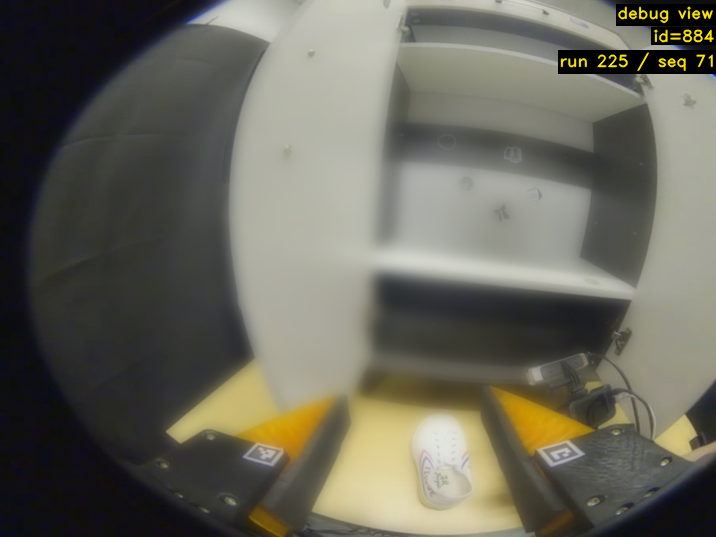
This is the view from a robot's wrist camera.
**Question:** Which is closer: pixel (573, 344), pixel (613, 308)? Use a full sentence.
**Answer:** Of pixel (573, 344) and pixel (613, 308), the shallower in depth is pixel (613, 308).

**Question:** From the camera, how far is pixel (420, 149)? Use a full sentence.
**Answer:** The camera is separated from pixel (420, 149) by 42.9 centimeters.

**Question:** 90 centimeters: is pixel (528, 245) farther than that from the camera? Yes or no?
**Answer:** No.

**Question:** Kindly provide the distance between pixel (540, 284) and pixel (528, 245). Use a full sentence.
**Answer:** Pixel (540, 284) and pixel (528, 245) sit about 20.5 centimeters from each other.

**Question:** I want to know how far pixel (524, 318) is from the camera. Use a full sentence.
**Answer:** The camera is separated from pixel (524, 318) by 45.4 centimeters.

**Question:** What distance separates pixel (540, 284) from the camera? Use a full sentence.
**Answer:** The depth at pixel (540, 284) is 24.7 centimeters.

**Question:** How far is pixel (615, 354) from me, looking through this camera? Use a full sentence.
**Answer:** The distance between the lens and pixel (615, 354) is 21.2 centimeters.

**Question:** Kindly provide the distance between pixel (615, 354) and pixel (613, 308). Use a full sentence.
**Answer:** The actual distance between pixel (615, 354) and pixel (613, 308) is close to 8.6 centimeters.

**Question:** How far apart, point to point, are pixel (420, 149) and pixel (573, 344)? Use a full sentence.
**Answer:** The segment joining pixel (420, 149) and pixel (573, 344) has a length of 52.6 centimeters.

